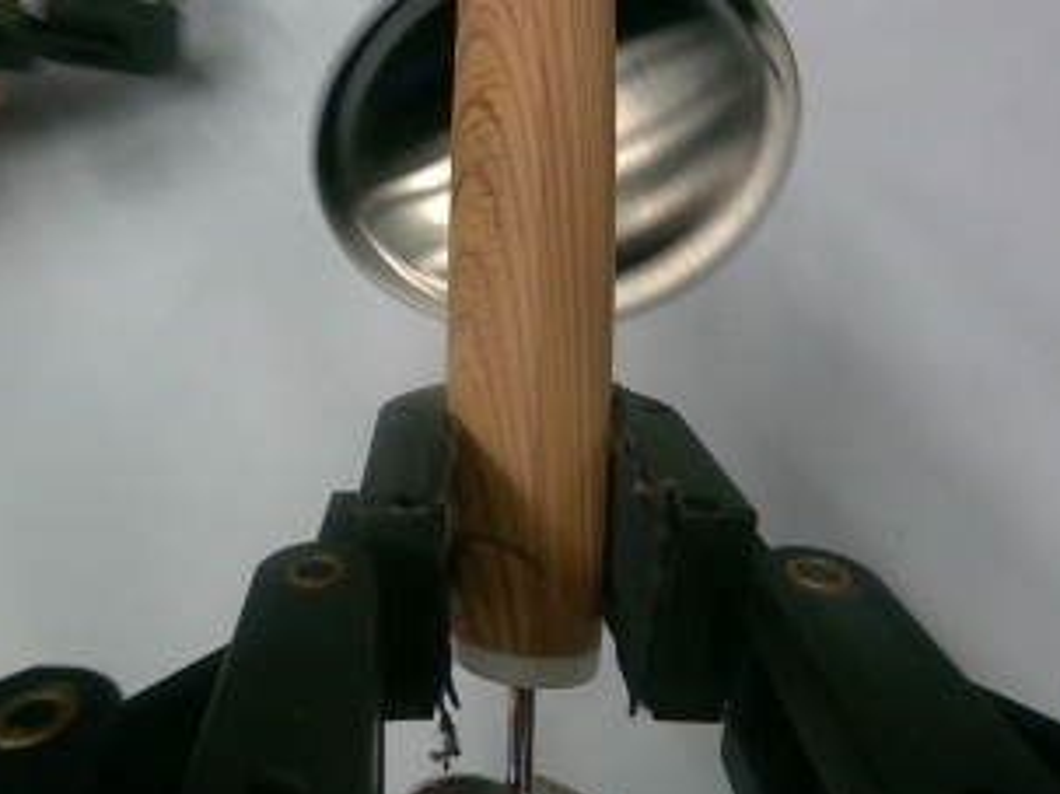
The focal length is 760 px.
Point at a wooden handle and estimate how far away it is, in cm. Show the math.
Location: (533, 267)
Edges: (449, 344), (610, 344)
Span in the image = 610 - 449 = 161 px
Physical span: about 2.0 cm
Depth = focal length * physical span / span in the image = 760 * 2.0 / 161 = 9.4 cm
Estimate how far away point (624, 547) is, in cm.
8.8
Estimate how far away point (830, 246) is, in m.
0.20
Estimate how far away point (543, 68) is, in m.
0.09
